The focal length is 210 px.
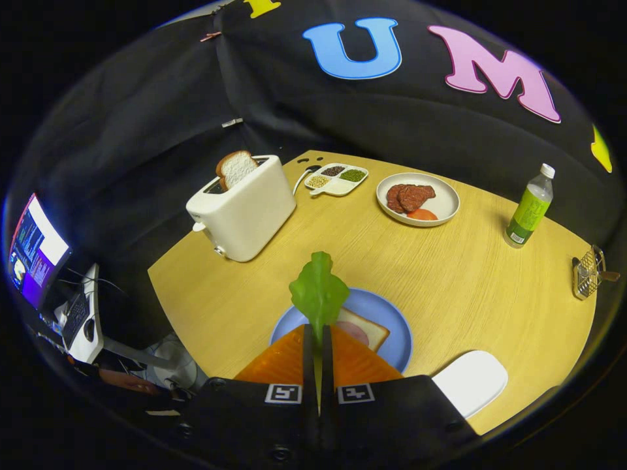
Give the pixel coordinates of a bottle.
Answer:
(528,207)

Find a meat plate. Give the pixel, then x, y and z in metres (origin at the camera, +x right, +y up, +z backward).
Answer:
[449, 200], at (0.332, 0.103, -0.445)

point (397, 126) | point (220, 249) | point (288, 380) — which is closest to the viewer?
point (288, 380)

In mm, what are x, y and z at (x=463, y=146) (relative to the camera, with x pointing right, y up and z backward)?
(427, 301, -454)

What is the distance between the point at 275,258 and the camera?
43.3 cm

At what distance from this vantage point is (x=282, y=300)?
1.166 ft

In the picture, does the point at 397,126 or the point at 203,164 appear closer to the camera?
the point at 397,126

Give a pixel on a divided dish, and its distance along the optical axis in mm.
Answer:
[336,179], 591 mm

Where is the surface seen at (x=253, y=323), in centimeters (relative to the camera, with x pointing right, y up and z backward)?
(-10.6, -17.4, -33.0)

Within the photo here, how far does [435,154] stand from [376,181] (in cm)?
22.7

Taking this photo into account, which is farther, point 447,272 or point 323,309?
point 447,272

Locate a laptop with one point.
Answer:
[38, 251]

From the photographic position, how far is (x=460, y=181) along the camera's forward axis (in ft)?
1.777

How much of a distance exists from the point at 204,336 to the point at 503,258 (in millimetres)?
616

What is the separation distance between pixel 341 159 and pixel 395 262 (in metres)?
0.517

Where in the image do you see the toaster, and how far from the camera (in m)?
[243, 207], 0.370 m

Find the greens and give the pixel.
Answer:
(319, 292)

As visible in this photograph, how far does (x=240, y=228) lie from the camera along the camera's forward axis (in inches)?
14.95

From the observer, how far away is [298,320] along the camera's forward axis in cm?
30.2

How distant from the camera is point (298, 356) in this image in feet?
0.322

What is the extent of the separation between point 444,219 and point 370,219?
0.164 metres

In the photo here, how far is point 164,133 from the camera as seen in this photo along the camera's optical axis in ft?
2.080

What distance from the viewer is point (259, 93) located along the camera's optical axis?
74.5 centimetres
